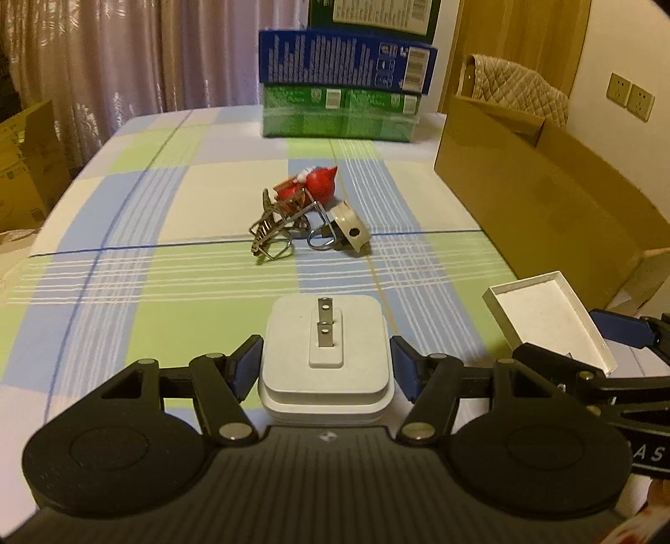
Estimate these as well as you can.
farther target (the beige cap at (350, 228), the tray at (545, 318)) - The beige cap
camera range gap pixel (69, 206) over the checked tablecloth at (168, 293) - 7.3 cm
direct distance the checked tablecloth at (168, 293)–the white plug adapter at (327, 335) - 19.0 cm
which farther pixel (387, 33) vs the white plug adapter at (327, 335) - Pixel (387, 33)
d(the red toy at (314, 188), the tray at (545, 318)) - 25.5 cm
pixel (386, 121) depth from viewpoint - 48.9 cm
